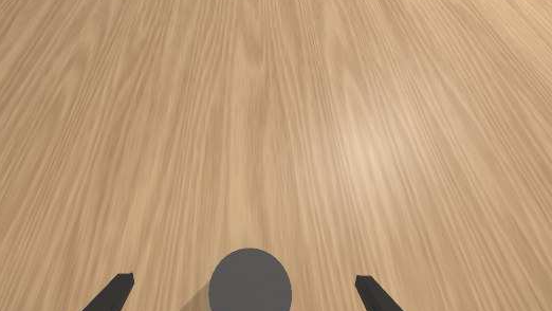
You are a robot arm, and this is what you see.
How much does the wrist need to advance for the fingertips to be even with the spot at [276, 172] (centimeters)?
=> 6.8
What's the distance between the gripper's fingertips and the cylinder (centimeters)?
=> 0.7
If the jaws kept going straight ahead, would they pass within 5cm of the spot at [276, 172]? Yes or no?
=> Yes.
